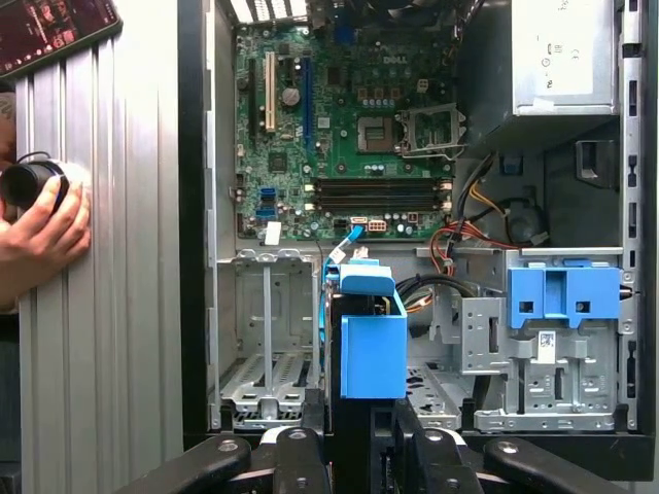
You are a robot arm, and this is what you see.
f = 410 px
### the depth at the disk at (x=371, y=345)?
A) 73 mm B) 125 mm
B) 125 mm

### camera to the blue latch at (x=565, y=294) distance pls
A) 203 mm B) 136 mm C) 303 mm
C) 303 mm

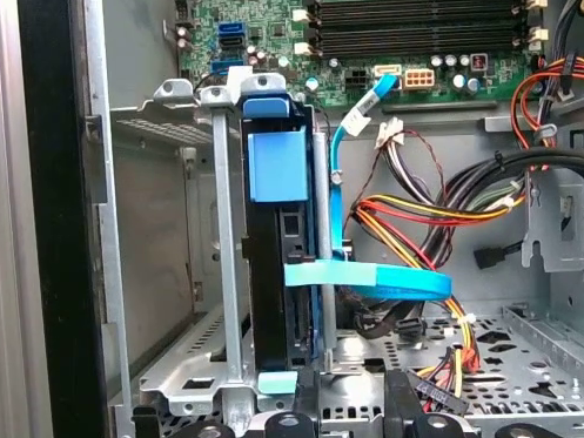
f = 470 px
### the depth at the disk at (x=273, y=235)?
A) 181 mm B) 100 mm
A) 181 mm

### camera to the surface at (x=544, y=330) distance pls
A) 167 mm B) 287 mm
B) 287 mm

